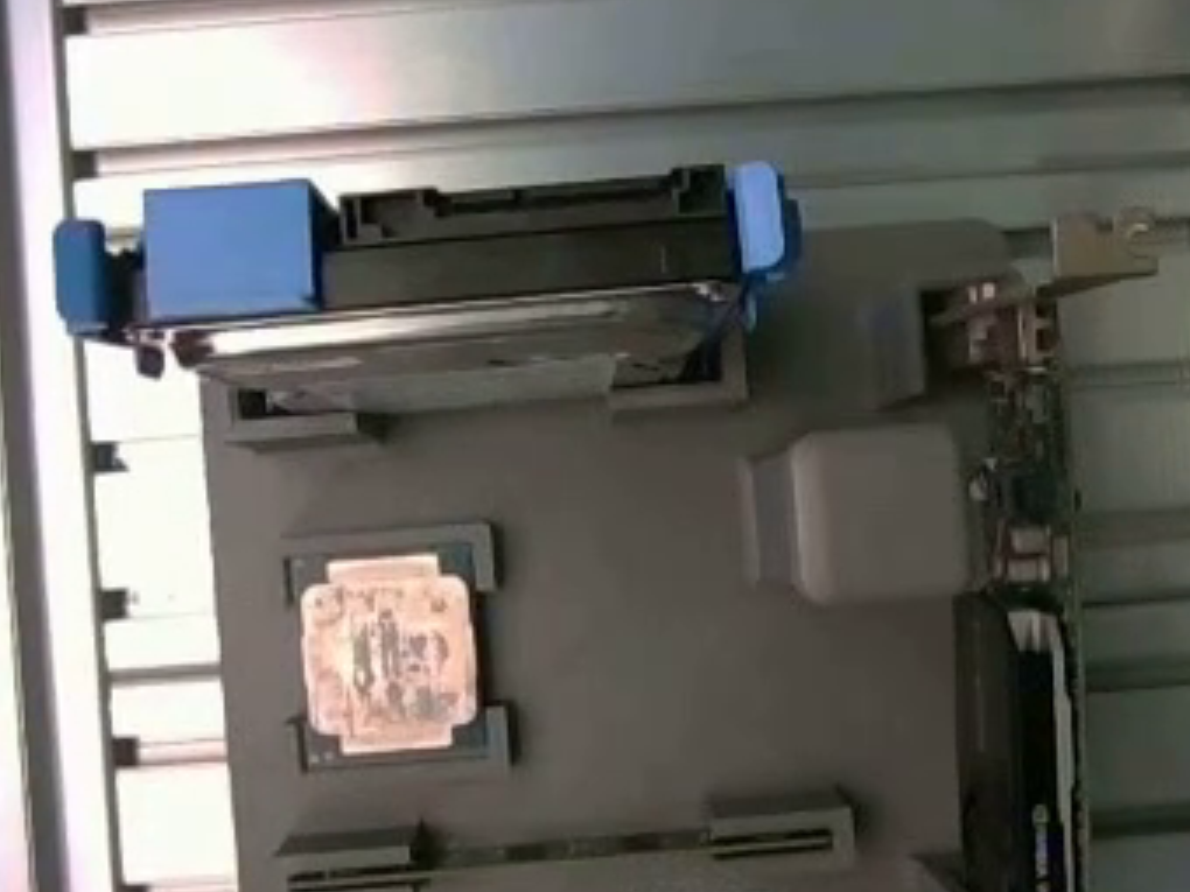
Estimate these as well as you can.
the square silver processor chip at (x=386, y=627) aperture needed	43 mm
